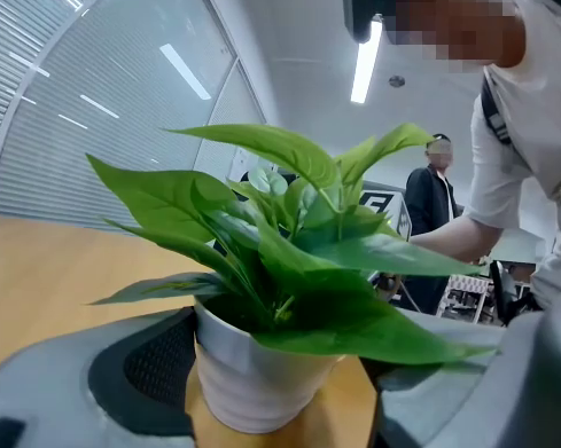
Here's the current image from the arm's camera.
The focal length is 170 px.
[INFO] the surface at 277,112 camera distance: 103.8 inches
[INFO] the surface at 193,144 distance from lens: 43.6 inches
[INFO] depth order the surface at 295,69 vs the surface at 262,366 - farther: The surface at 295,69
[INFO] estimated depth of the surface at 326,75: 81.3 inches
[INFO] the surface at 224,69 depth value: 45.2 inches
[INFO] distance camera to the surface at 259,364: 3.1 inches
